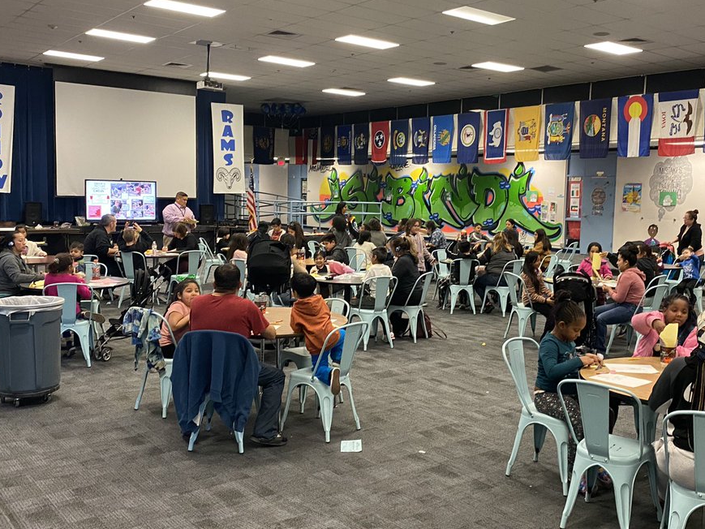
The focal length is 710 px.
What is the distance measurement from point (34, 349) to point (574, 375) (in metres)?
3.90

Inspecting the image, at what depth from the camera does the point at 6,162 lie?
13.7 m

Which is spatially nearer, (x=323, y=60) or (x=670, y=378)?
(x=670, y=378)

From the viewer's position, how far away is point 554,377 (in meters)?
3.82

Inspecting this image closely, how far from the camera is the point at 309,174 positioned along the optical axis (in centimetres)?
2451

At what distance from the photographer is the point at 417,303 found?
25.8 feet

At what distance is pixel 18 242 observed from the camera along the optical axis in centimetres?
778

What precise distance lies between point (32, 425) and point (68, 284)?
1614 mm

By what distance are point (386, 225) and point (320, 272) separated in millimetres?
13290

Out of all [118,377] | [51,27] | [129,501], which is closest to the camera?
[129,501]

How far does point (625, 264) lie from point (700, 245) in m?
5.29

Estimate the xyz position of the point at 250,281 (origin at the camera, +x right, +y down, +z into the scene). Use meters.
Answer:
(-1.14, 0.18, 8.06)

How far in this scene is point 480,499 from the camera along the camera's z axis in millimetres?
3882

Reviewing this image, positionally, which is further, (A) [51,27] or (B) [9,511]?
(A) [51,27]

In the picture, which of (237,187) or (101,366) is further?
(237,187)

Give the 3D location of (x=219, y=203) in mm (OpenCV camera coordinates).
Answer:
(-3228, -1502, 17516)

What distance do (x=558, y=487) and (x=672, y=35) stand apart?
8.25 m

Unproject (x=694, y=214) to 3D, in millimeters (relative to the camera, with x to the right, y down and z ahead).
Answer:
(5592, -815, 11220)

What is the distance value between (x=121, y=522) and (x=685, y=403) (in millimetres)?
2777

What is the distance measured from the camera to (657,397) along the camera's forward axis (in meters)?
3.23

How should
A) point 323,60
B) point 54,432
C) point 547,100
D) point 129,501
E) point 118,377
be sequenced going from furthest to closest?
point 547,100
point 323,60
point 118,377
point 54,432
point 129,501

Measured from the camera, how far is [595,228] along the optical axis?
15631mm

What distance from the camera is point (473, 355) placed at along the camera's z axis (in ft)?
23.8
